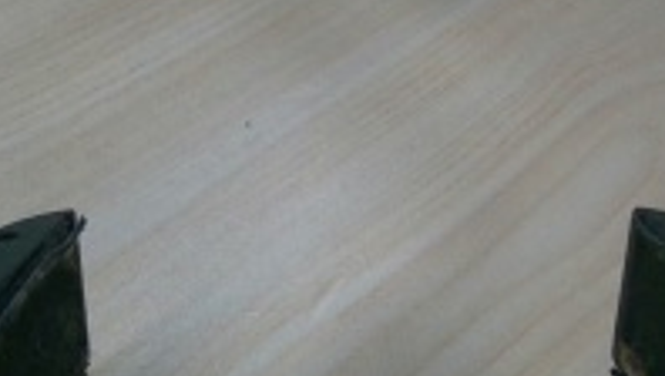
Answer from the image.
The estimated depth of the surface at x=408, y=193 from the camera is 144 mm.
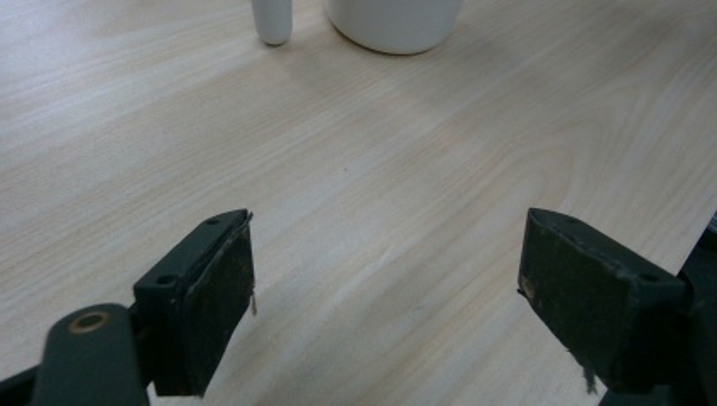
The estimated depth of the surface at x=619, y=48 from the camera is 225 mm.
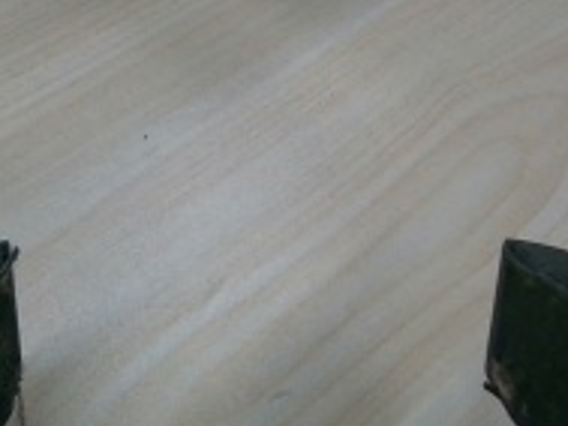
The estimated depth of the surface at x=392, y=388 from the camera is 124 mm.
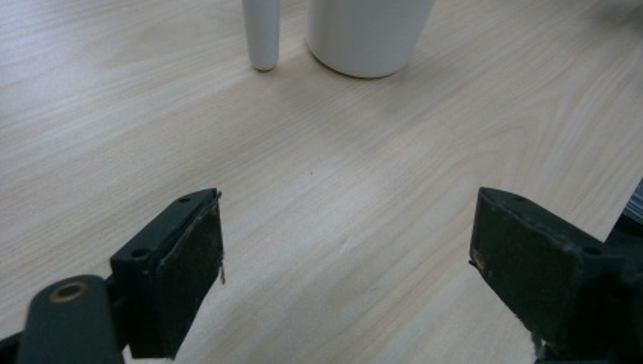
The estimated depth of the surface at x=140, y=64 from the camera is 188 mm.
